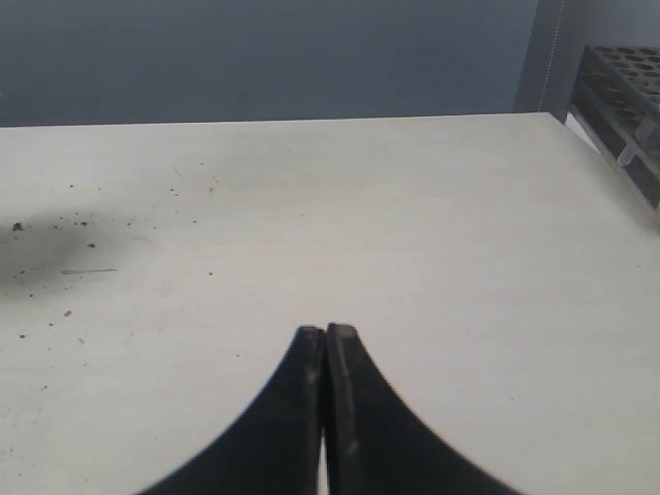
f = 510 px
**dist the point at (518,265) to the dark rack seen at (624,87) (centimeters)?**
29.1 cm.

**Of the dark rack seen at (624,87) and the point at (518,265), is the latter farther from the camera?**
No.

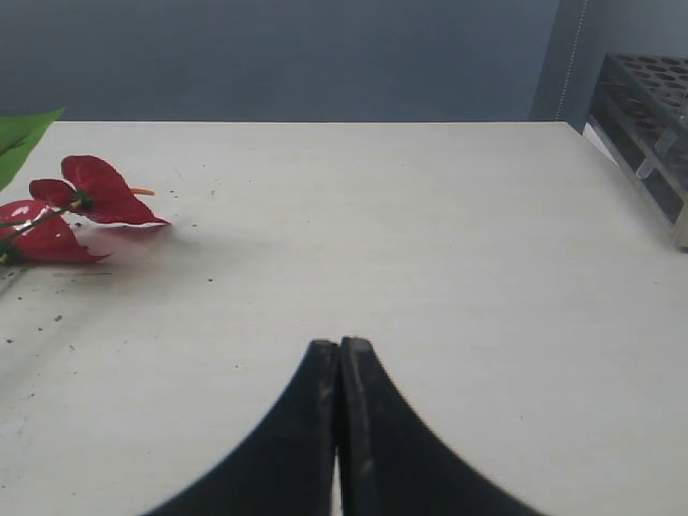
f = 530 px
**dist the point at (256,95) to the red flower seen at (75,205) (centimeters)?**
50.6 cm.

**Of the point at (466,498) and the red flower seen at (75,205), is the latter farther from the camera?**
Yes.

